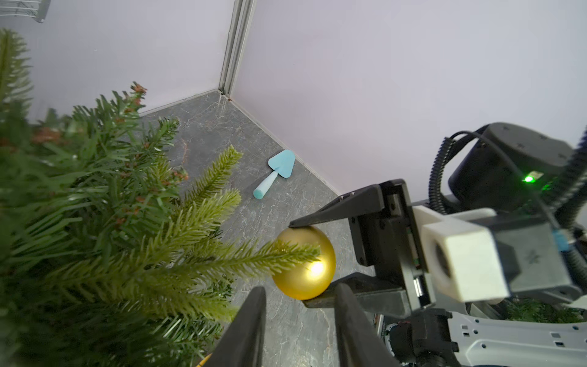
In 3D, how far are the fingertips from the matte gold ornament at column 302, row 282? approximately 4.7 cm
